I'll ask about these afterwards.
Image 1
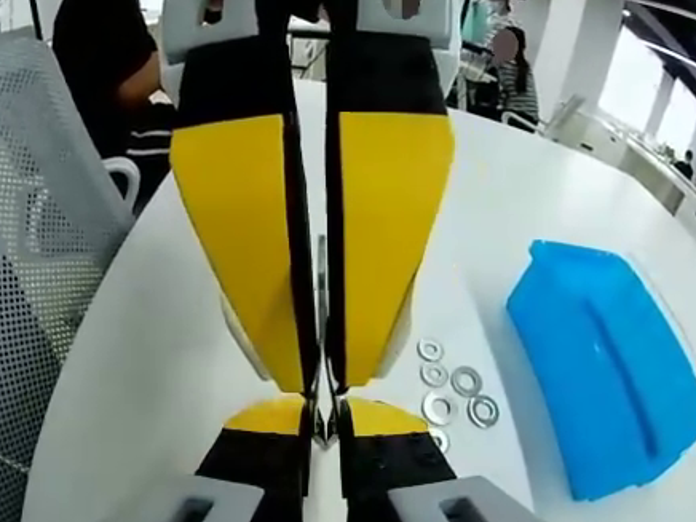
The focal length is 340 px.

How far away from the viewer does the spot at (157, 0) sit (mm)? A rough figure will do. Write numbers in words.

Two thousand eight hundred thirty-two millimetres

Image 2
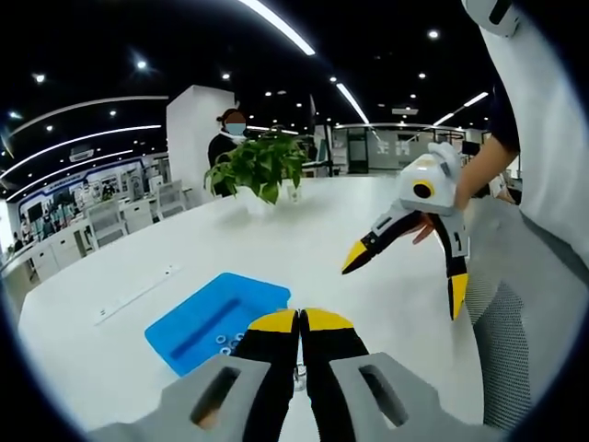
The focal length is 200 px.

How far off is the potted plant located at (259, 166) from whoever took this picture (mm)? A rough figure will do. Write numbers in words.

Six hundred twenty-eight millimetres

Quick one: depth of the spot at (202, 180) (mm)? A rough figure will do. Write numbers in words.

Two thousand seven hundred sixteen millimetres

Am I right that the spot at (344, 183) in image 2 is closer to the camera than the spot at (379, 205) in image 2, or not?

No

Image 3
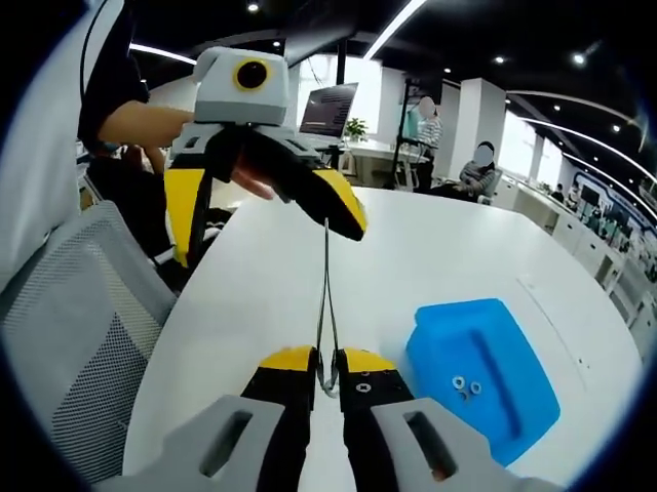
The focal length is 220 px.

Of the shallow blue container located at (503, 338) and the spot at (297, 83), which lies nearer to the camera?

The shallow blue container located at (503, 338)

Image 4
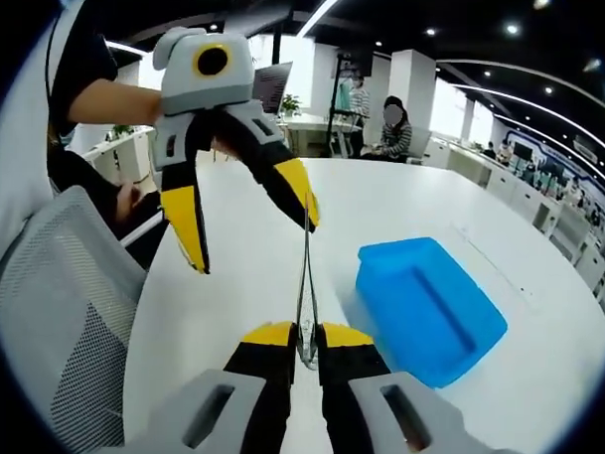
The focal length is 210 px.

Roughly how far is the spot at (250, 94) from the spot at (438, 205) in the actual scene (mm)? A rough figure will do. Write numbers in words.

Five hundred twenty millimetres

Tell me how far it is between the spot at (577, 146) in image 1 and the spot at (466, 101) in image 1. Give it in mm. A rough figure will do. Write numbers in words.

One thousand four hundred twelve millimetres

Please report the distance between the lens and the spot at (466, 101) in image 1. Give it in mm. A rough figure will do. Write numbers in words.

Two thousand forty-eight millimetres

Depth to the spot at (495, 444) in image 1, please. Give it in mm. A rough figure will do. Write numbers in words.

One hundred forty-three millimetres

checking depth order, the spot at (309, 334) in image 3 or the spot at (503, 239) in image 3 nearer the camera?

The spot at (309, 334) in image 3

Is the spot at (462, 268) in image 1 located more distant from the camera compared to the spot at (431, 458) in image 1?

Yes

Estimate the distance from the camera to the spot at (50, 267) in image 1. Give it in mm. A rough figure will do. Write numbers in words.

One hundred fifty-two millimetres

